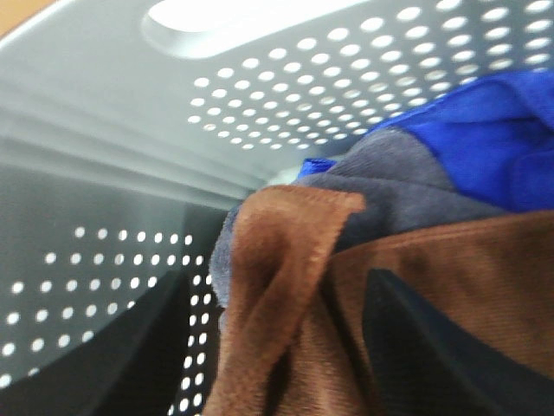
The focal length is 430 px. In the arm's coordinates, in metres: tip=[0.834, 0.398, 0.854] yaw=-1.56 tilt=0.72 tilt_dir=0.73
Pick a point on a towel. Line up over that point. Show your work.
Towel: pixel (286, 287)
Spot straight below the gripper: (286, 299)
Gap right in the image ≈ -0.001 m
Gap up in the image ≈ 0.004 m
Image right, in the arm's axes = (cos(yaw), sin(yaw)) = (cos(-1.56), sin(-1.56)) = (0.011, -1.000)
Image up, in the arm's axes = (-sin(yaw), cos(yaw)) = (1.000, 0.011)
Move = gap right · image right + gap up · image up = -0.001 · (0.011, -1.000) + 0.004 · (1.000, 0.011) = (0.004, 0.001) m
New position = tip + move = (0.834, 0.398) + (0.004, 0.001) = (0.838, 0.399) m
Distance to move = √(0.004² + 0.001²) = 0.004 m
Lined up before moving (within 0.02 m)? 0.004 < 0.02, so yes
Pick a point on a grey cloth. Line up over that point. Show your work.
Grey cloth: pixel (389, 173)
Spot straight below the gripper: (286, 299)
Gap right in the image ≈ 0.017 m
Gap up in the image ≈ 0.048 m
Image right, in the arm's axes = (cos(yaw), sin(yaw)) = (cos(-1.56), sin(-1.56)) = (0.011, -1.000)
Image up, in the arm's axes = (-sin(yaw), cos(yaw)) = (1.000, 0.011)
Move = gap right · image right + gap up · image up = 0.017 · (0.011, -1.000) + 0.048 · (1.000, 0.011) = (0.048, -0.016) m
New position = tip + move = (0.834, 0.398) + (0.048, -0.016) = (0.882, 0.382) m
Distance to move = √(0.048² + (-0.016)²) = 0.051 m
Lined up before moving (within 0.02 m)? 0.051 ≥ 0.02, so no
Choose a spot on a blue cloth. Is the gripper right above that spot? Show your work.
Blue cloth: pixel (485, 139)
Spot straight below the gripper: (286, 299)
Gap right in the image ≈ 0.053 m
Gap up in the image ≈ 0.058 m
Image right, in the arm's axes = (cos(yaw), sin(yaw)) = (cos(-1.56), sin(-1.56)) = (0.011, -1.000)
Image up, in the arm's axes = (-sin(yaw), cos(yaw)) = (1.000, 0.011)
Move = gap right · image right + gap up · image up = 0.053 · (0.011, -1.000) + 0.058 · (1.000, 0.011) = (0.059, -0.052) m
New position = tip + move = (0.834, 0.398) + (0.059, -0.052) = (0.893, 0.346) m
Distance to move = √(0.059² + (-0.052)²) = 0.079 m
Lined up (within 0.02 m)? 0.079 ≥ 0.02, so no
